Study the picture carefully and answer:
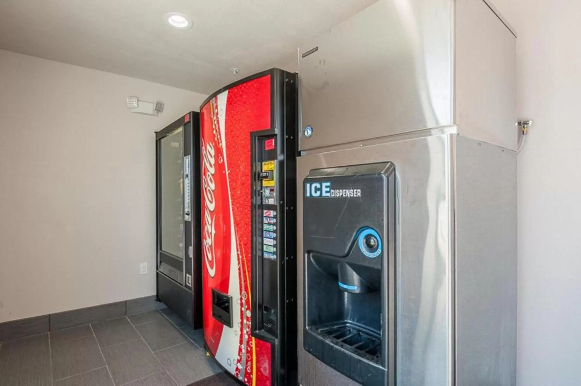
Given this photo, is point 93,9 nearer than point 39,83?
Yes

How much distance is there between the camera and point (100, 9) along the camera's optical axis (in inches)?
72.7

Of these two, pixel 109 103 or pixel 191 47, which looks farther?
pixel 109 103

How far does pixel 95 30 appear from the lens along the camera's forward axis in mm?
2109

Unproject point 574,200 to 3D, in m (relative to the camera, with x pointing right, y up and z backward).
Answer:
(1.13, -0.03, -1.20)

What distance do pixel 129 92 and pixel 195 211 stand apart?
1596 mm

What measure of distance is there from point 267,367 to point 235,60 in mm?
2339

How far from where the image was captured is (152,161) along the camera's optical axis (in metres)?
3.19

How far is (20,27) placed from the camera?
2078mm

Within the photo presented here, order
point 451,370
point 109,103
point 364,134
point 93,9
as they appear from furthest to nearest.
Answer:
point 109,103 → point 93,9 → point 364,134 → point 451,370

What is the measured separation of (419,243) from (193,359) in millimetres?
1983

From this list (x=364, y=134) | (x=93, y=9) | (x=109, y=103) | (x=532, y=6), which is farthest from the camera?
(x=109, y=103)

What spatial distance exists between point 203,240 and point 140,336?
1.20 meters

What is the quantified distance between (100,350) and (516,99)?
121 inches

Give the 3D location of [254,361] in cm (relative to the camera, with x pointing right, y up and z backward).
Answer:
(-19, -89, -158)

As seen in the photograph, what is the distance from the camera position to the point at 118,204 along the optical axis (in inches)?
117

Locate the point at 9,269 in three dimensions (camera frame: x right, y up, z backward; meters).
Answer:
(-2.32, -0.63, -2.48)

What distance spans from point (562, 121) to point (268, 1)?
1601 millimetres

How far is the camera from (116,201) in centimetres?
297

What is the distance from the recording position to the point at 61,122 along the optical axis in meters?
2.69

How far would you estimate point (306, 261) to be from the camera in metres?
1.18

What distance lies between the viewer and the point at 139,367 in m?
2.07

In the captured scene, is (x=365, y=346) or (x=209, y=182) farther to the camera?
(x=209, y=182)
